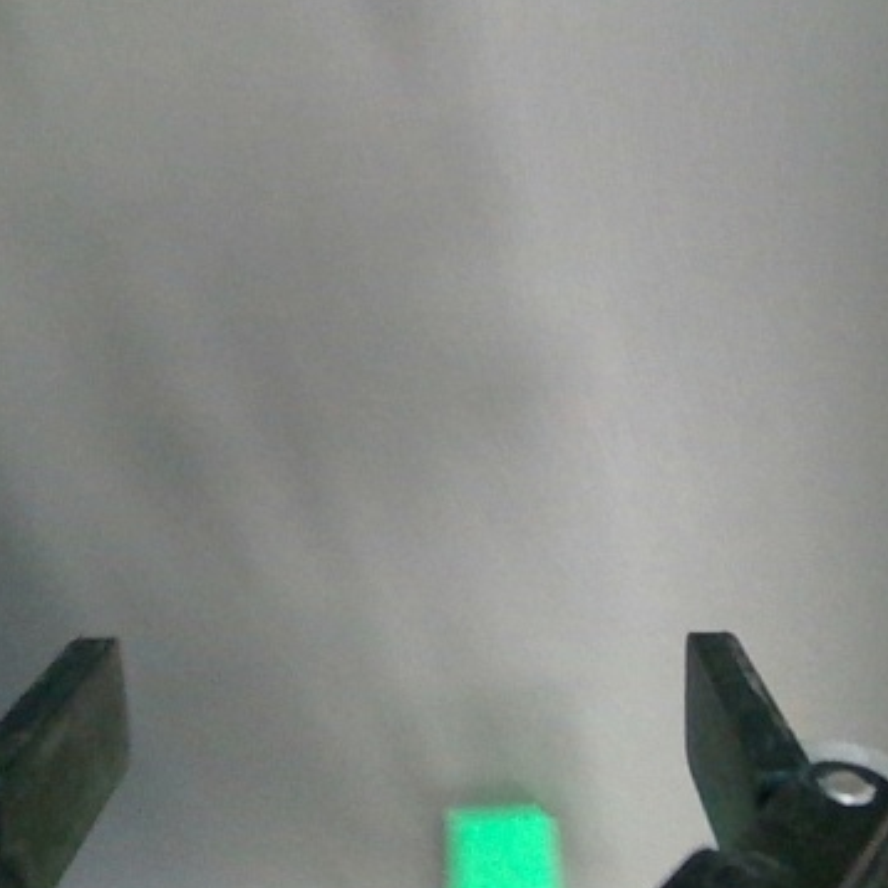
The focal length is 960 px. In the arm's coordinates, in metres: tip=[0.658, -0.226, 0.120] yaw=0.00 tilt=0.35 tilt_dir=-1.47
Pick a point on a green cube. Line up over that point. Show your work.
Green cube: pixel (504, 859)
Spot straight below the gripper: (415, 375)
Error right in the picture ≈ 0.024 m
Error up in the picture ≈ -0.188 m
Picture right, in the arm's axes = (cos(yaw), sin(yaw)) = (cos(0.00), sin(0.00)) = (1.000, 0.000)
Picture up, in the arm's axes = (-sin(yaw), cos(yaw)) = (0.000, 1.000)
Move = error right * picture right + error up * picture up = 0.024 * (1.000, 0.000) + (-0.188) * (0.000, 1.000) = (0.024, -0.188) m
Target = tip + move = (0.658, -0.226) + (0.024, -0.188) = (0.682, -0.414) m
Distance to move = sqrt(0.024^2 + (-0.188)^2) = 0.190 m
Lined up already (within 0.02 m)? 0.190 >= 0.02, so no
